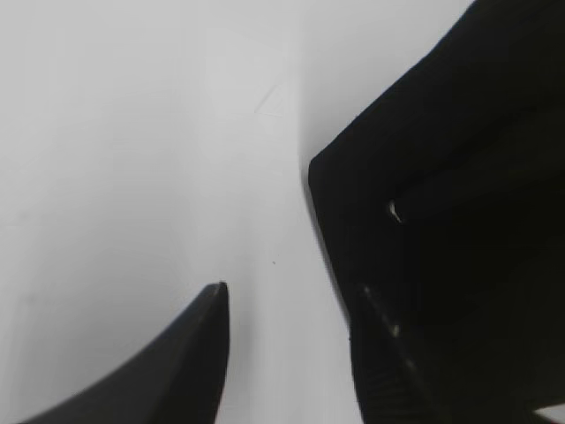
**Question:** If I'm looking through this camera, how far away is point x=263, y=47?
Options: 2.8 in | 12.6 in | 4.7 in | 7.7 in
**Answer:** 12.6 in

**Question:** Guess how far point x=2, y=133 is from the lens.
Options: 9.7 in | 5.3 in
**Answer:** 9.7 in

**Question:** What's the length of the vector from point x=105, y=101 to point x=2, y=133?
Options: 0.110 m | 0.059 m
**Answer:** 0.059 m

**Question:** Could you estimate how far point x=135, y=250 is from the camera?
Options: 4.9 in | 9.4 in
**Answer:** 9.4 in

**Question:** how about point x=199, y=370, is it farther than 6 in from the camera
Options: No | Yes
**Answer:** No

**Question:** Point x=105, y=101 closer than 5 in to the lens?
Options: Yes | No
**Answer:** No

